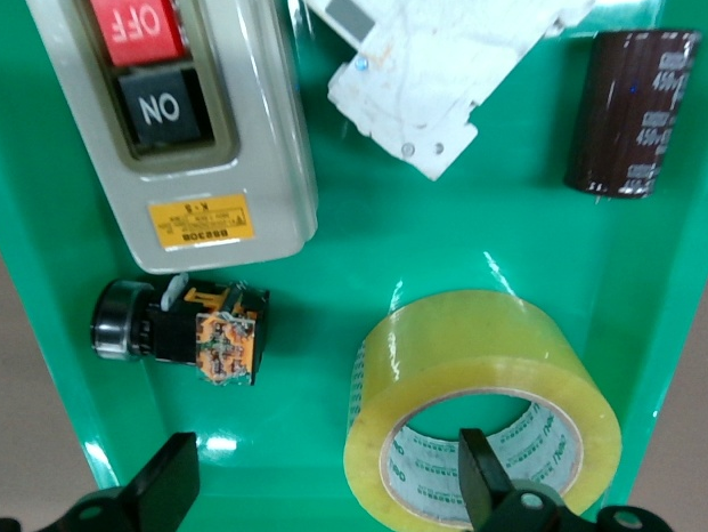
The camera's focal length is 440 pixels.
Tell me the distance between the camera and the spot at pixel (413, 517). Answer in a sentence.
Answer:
Measured from the camera, the spot at pixel (413, 517) is 0.194 m away.
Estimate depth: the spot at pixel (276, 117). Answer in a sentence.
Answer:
The camera sees the spot at pixel (276, 117) at a depth of 0.124 m.
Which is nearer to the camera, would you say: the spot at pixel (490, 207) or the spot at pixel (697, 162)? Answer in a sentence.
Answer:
When the spot at pixel (490, 207) and the spot at pixel (697, 162) are compared by distance to the camera, the closer is the spot at pixel (697, 162).
